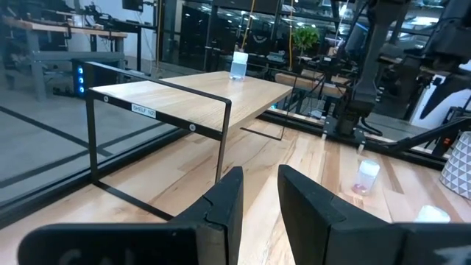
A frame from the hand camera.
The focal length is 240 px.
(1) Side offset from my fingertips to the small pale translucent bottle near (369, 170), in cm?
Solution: Right: 23.6 centimetres.
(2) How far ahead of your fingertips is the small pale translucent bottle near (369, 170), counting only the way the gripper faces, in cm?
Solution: 30.2 centimetres.
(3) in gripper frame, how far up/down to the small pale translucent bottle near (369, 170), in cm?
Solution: Down: 16.0 centimetres.
